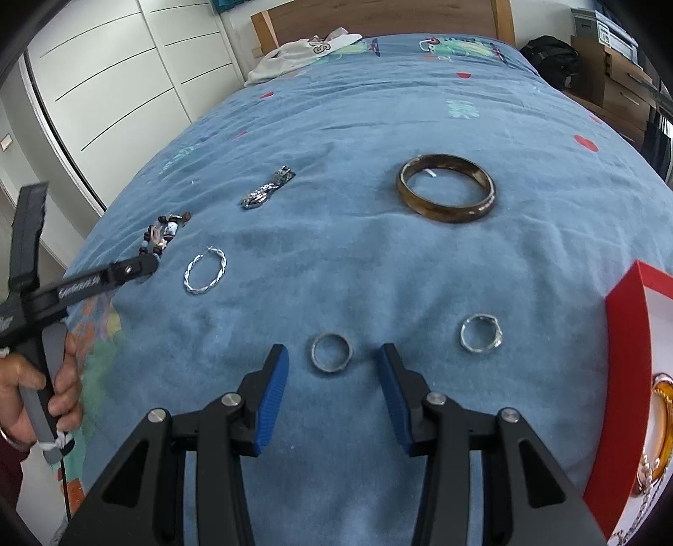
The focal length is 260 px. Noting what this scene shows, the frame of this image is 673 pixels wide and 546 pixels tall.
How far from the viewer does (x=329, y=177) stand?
0.661 feet

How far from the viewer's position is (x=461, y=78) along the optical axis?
390 mm

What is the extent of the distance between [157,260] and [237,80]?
186.8 cm

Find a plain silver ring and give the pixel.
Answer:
(331, 352)

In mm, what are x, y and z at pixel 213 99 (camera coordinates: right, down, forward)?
(-736, -1135, 1171)

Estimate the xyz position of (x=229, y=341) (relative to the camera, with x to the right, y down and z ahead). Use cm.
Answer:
(-6.0, 3.4, 14.0)

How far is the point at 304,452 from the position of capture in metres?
0.097

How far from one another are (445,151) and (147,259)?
288mm

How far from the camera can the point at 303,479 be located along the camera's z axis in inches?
3.52

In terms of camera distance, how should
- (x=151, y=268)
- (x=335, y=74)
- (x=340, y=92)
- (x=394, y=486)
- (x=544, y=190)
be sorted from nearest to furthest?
(x=394, y=486)
(x=544, y=190)
(x=151, y=268)
(x=340, y=92)
(x=335, y=74)

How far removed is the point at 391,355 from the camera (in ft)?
0.338

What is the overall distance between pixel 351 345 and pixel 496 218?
12.1cm

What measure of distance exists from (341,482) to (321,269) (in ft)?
0.371

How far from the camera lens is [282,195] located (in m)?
0.206

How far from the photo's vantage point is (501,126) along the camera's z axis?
0.221 meters

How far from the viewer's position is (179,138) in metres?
0.588

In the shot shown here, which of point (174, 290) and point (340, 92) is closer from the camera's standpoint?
point (174, 290)

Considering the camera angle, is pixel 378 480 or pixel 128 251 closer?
pixel 378 480

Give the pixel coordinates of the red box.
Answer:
(623, 357)
